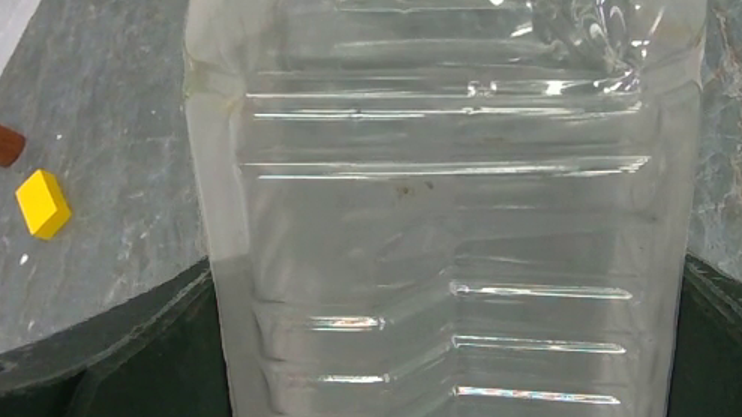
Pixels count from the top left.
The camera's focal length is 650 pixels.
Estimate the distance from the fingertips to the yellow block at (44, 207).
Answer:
The yellow block at (44, 207) is 41 cm away.
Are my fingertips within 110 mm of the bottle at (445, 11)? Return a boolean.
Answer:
true
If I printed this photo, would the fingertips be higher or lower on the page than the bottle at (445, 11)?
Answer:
In the photo, the fingertips appear lower than the bottle at (445, 11).
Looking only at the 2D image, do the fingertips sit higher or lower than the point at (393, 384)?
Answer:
In the 2D image, the fingertips appear higher than the point at (393, 384).
